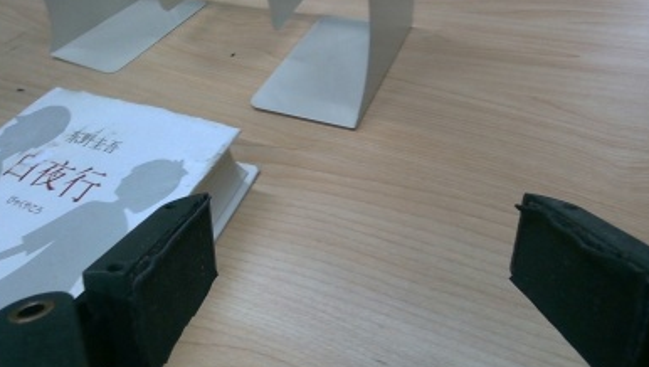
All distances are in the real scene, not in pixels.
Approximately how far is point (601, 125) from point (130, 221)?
0.260 meters

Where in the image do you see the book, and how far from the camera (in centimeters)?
(68,194), 17.1 centimeters

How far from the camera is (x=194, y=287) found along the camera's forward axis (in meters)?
0.085

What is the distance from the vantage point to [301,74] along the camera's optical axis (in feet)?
0.902

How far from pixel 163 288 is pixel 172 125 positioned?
0.140 m

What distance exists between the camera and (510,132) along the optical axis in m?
0.220

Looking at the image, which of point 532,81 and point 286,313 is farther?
point 532,81

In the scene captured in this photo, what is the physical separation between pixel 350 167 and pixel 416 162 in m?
0.039

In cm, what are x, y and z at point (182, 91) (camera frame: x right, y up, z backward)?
(-11.0, 7.1, -28.5)

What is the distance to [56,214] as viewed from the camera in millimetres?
164

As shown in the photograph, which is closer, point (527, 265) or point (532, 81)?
point (527, 265)

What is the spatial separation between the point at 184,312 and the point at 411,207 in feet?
0.462

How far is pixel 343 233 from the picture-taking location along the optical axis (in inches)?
7.54

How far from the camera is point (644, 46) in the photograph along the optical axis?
249 millimetres

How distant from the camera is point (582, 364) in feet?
0.470

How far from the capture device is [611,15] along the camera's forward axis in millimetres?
279

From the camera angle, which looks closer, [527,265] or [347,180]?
[527,265]

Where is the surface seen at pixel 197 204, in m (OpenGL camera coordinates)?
(-0.031, -0.005, -0.090)
